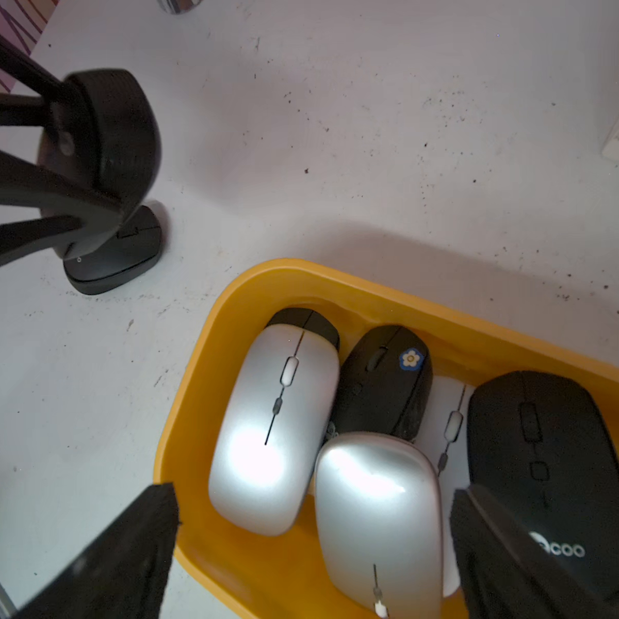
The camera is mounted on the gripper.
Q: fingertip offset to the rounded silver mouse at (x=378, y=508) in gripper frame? Right: 2.5 cm; down: 5.9 cm; forward: 4.1 cm.
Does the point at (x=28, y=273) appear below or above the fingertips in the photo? Above.
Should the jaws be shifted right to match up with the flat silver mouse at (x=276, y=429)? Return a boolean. False
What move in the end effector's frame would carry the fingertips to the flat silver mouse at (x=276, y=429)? Left: 2.6 cm; down: 5.0 cm; forward: 7.8 cm.
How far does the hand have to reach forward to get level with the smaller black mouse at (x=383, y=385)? Approx. 8.9 cm.
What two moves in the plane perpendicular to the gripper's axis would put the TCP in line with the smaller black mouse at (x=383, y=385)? Right: 3.2 cm; down: 3.1 cm.
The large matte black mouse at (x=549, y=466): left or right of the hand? Right.
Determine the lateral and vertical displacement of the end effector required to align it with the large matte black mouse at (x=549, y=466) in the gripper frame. Right: 9.7 cm; down: 3.5 cm.
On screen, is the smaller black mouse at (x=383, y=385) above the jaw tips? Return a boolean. True.
